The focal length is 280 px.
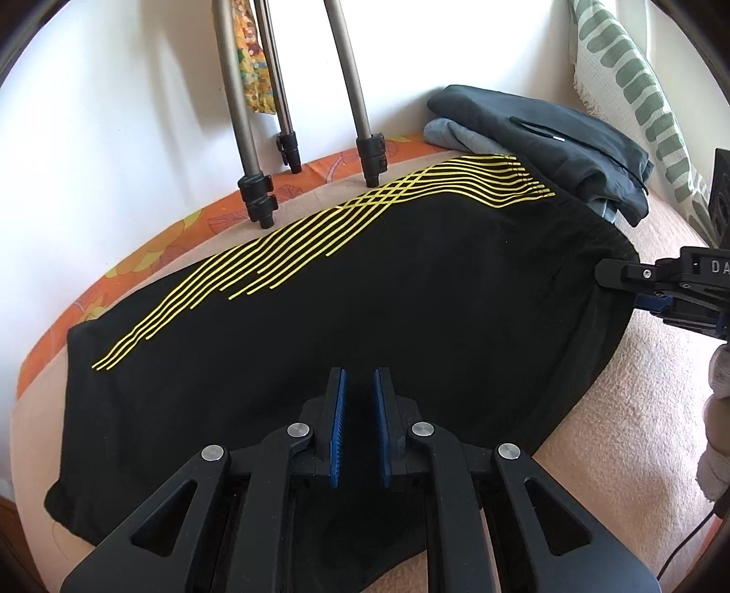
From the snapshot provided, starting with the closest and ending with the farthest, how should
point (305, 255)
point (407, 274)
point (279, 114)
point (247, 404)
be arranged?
point (247, 404) < point (407, 274) < point (305, 255) < point (279, 114)

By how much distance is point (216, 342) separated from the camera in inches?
5.84

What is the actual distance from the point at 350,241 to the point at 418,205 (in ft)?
0.192

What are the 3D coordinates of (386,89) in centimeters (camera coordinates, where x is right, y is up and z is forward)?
(3.3, 26.6, 27.8)

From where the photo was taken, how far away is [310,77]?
0.230 meters

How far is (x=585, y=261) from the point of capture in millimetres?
152

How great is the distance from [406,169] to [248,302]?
0.210 metres

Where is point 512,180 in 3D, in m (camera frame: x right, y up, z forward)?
(0.127, 0.101, 0.195)

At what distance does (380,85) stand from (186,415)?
379 millimetres

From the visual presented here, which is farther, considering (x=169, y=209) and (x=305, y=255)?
(x=169, y=209)

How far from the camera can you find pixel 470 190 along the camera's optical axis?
0.644 ft

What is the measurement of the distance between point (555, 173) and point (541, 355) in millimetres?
175

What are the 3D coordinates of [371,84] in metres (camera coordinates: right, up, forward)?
(0.014, 0.263, 0.266)

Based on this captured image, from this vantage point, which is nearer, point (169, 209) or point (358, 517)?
point (358, 517)

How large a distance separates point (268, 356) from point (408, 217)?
0.434ft

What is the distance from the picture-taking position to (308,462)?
7.1 centimetres

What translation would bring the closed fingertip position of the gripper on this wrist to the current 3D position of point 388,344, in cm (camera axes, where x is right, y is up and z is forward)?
(1.4, 1.4, 0.5)

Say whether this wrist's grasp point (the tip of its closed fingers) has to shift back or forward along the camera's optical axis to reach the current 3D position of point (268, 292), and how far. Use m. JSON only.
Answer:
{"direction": "forward", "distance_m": 0.037}

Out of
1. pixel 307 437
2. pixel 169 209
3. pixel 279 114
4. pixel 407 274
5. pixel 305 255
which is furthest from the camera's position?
pixel 169 209

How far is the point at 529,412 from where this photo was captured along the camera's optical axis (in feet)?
0.354

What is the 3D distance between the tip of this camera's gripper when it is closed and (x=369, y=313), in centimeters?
3.4

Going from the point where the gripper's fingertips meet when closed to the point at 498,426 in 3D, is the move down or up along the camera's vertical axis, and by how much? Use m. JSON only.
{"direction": "down", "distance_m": 0.022}

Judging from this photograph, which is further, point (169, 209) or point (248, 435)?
point (169, 209)

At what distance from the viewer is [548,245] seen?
16.7 cm

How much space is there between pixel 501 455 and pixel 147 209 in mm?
362

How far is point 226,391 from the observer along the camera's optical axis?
128 millimetres

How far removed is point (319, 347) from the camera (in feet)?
0.456
